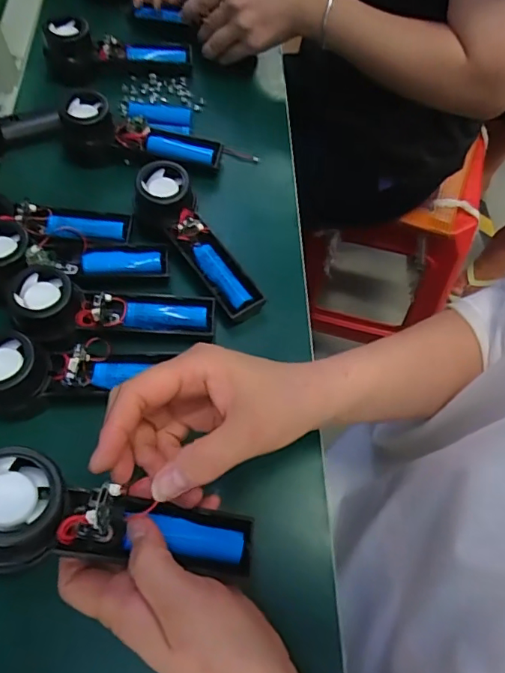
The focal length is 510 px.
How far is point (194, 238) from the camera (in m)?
0.425
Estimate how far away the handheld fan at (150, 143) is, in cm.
51.0
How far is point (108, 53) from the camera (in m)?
0.562
